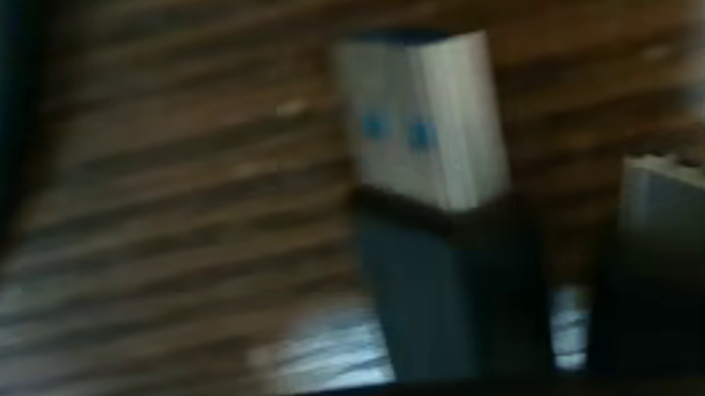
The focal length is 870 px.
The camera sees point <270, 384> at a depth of 8.6 centimetres.
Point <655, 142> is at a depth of 6.9 centimetres.
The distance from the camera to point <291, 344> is 8.3 centimetres.
